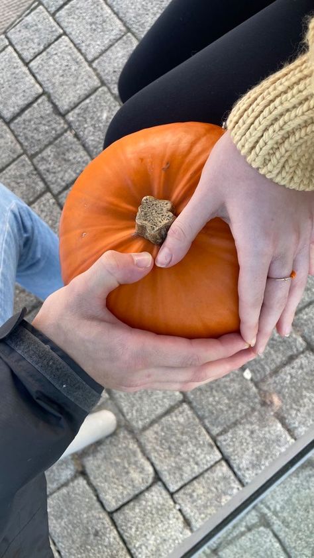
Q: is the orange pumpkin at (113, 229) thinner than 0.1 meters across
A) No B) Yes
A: A) No
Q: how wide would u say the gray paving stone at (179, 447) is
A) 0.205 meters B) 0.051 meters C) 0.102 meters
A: C) 0.102 meters
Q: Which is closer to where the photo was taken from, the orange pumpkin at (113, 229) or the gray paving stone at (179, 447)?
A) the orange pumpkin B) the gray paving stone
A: A) the orange pumpkin
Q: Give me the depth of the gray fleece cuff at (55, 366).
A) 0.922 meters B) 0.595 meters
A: B) 0.595 meters
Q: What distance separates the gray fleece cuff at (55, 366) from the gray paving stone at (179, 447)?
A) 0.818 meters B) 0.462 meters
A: B) 0.462 meters
